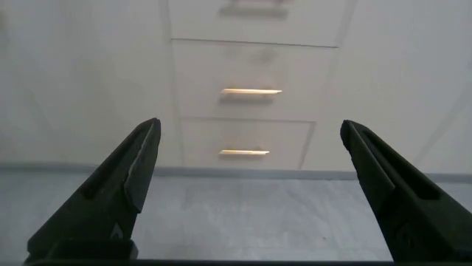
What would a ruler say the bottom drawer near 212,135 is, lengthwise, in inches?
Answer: I'd put the bottom drawer near 212,135 at 15.4 inches.
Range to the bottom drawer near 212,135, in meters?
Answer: It's roughly 0.762 meters from the lens.
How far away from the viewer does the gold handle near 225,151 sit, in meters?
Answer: That's 0.805 meters.
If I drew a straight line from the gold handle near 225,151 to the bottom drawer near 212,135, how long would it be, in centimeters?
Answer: Around 8.0 centimeters.
